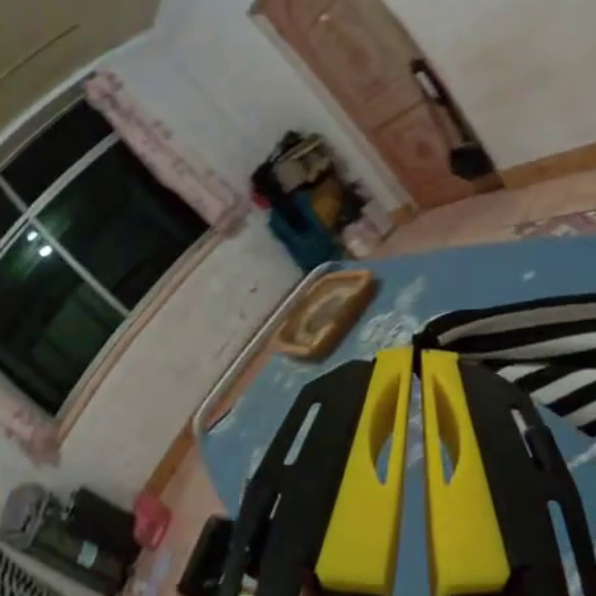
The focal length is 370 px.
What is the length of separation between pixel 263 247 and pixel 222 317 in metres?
0.834

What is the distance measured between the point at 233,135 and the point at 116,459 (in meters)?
3.435

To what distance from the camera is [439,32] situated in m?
2.038

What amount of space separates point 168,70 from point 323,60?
1850 mm

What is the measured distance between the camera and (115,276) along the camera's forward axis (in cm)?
383.2

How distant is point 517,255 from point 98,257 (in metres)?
3.994

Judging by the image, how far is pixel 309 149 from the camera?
3.345m

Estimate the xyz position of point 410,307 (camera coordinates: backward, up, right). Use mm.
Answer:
(-1084, -23, 334)

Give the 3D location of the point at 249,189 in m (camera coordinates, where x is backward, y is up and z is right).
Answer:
(-3.995, 1.145, -0.547)

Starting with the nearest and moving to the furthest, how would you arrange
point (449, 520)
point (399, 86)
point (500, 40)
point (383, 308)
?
1. point (449, 520)
2. point (383, 308)
3. point (500, 40)
4. point (399, 86)

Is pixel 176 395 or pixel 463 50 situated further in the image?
pixel 176 395

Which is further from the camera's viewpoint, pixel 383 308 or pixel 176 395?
pixel 176 395

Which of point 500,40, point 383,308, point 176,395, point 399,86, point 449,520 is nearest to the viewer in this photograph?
point 449,520

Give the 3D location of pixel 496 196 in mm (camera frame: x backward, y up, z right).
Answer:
(-2510, 823, 1435)

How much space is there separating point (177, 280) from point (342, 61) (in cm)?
249.7

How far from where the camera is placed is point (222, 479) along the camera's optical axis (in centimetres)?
118.7

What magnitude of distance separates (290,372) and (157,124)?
3.442 meters

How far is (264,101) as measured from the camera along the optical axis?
350.9 cm

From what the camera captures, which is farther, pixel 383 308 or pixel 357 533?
pixel 383 308

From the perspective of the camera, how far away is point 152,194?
13.073 ft

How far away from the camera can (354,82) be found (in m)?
2.878

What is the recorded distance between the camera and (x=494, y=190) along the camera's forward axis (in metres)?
2.588

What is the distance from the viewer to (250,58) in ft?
10.601
